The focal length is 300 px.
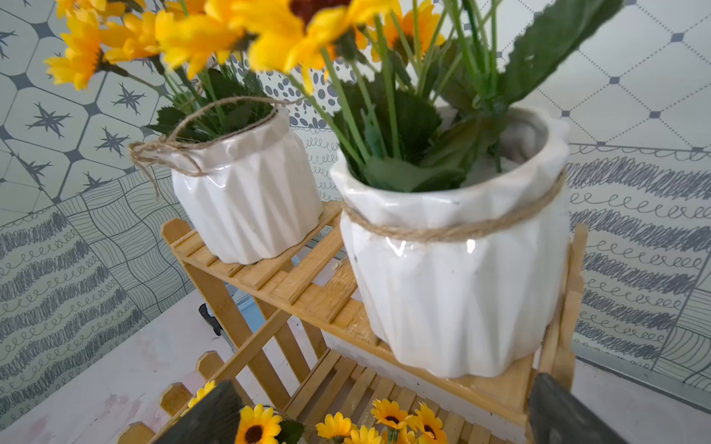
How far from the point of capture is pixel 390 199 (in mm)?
86

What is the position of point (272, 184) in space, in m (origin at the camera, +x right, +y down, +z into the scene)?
(-0.052, -0.023, 0.198)

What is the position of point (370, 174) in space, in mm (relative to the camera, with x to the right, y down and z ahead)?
(5, -14, 93)

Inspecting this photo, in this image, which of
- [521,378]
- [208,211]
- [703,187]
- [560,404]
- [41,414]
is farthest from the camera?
[41,414]

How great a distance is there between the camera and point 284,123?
205 millimetres

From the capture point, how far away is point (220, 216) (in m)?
0.197

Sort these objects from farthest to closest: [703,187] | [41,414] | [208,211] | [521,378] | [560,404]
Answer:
[41,414]
[703,187]
[208,211]
[521,378]
[560,404]

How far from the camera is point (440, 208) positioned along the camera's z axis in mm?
80

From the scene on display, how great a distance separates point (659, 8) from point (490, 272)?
28.6 centimetres

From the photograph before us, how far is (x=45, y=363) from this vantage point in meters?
0.577

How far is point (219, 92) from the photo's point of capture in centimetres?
18.3

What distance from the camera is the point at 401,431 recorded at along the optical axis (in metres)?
0.221

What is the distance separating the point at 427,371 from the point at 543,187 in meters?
0.084

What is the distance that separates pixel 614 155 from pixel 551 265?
0.891 ft

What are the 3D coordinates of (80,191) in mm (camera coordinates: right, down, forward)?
(-476, -48, 564)

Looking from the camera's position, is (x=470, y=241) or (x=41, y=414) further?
(x=41, y=414)

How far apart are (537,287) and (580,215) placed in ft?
0.990

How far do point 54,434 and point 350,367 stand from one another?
1.508ft

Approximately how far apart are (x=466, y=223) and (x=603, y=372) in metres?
0.427

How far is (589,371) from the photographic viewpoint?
1.164 feet

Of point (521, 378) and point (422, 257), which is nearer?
point (422, 257)

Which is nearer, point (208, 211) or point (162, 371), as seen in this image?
point (208, 211)

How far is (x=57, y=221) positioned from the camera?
0.550 metres
